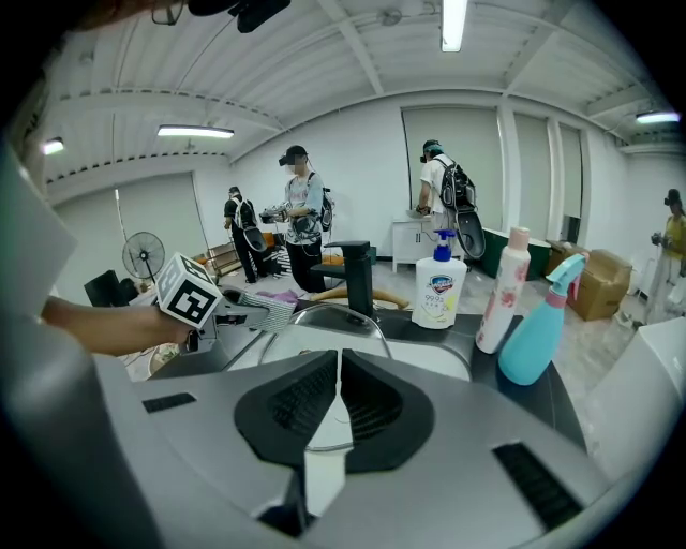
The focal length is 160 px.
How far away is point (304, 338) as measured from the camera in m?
0.36

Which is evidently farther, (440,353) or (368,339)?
(368,339)

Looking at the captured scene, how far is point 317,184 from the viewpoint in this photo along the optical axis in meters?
1.35

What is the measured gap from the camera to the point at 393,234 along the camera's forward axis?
2.13 m

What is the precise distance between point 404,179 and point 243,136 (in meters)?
3.37

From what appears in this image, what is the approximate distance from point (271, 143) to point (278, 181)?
863 millimetres

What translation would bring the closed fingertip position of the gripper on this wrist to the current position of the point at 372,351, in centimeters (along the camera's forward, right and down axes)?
(20.0, 6.6, 10.7)

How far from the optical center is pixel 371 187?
2435 mm

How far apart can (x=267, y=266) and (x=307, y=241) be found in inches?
72.46

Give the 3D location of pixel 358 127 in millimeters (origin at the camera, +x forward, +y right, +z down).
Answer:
(2088, 245, -2336)

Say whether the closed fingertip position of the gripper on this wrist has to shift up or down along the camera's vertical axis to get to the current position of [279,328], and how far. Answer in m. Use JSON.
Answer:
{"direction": "down", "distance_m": 0.073}

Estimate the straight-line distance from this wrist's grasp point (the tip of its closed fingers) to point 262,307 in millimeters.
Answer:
255

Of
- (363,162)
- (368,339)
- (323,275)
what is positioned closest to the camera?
(368,339)

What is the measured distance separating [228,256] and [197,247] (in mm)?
814

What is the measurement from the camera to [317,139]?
2377mm

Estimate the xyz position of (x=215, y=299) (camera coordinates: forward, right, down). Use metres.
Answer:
(0.195, -0.182, 0.039)

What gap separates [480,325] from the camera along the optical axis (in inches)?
9.54

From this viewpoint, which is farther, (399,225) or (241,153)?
(241,153)

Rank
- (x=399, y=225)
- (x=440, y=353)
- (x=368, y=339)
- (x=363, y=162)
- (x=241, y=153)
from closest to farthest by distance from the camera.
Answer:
1. (x=440, y=353)
2. (x=368, y=339)
3. (x=399, y=225)
4. (x=363, y=162)
5. (x=241, y=153)

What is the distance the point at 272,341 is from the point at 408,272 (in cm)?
221.1

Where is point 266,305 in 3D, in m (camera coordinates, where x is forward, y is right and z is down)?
(0.313, -0.159, 0.068)

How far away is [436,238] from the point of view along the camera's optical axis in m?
1.94

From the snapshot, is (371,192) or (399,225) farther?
(371,192)

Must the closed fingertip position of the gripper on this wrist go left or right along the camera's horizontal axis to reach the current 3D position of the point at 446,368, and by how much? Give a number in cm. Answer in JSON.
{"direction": "right", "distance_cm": 18.9}

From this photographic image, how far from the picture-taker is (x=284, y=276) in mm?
2796

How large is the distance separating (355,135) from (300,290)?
2.59m

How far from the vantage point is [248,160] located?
3012 millimetres
